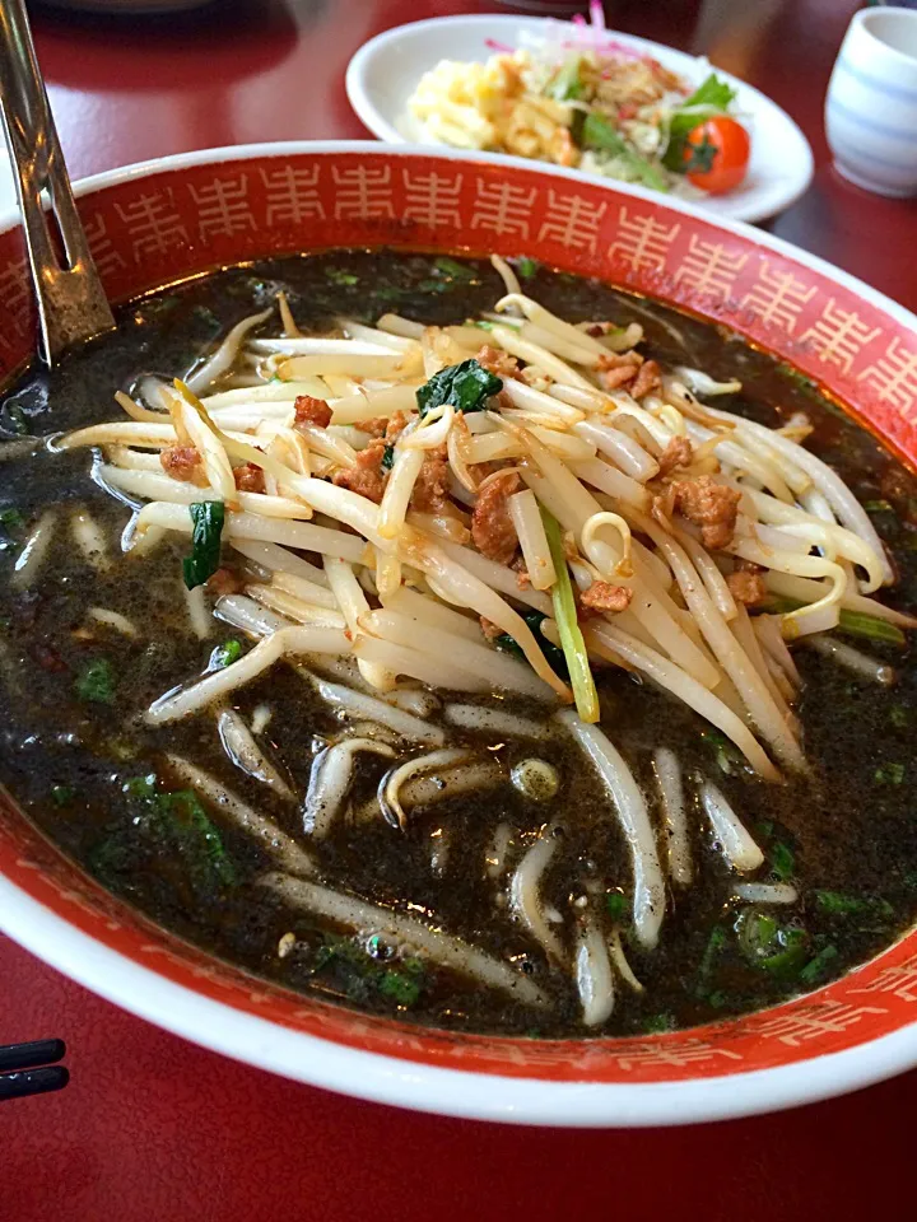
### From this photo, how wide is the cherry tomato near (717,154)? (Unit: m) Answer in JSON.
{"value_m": 0.027}

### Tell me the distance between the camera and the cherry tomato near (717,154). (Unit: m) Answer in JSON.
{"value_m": 0.457}

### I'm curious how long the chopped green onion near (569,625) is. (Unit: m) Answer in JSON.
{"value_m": 0.047}

